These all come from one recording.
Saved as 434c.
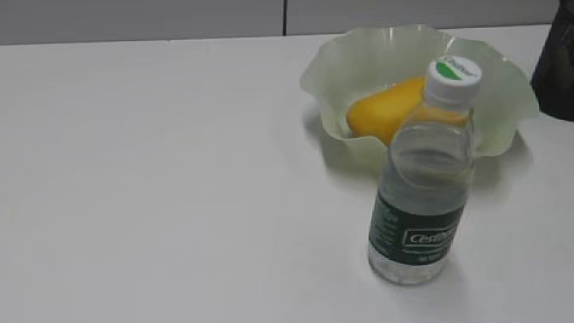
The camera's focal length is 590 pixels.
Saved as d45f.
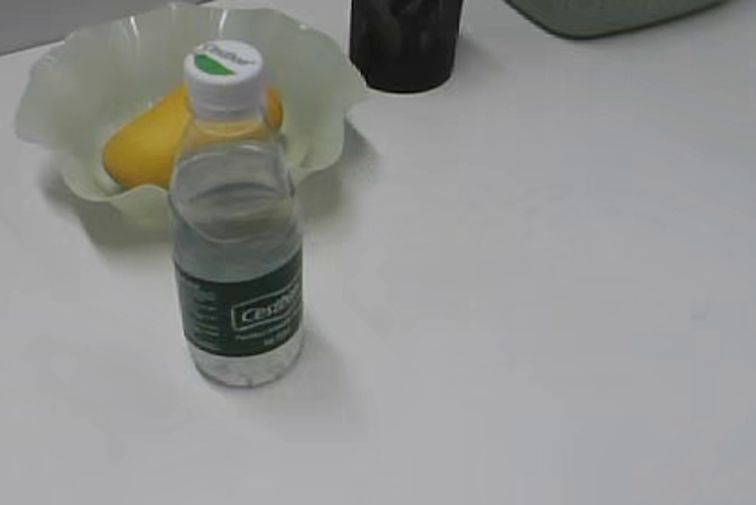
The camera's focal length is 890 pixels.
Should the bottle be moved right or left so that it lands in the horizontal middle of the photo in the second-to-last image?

Left.

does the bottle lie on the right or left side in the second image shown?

Left.

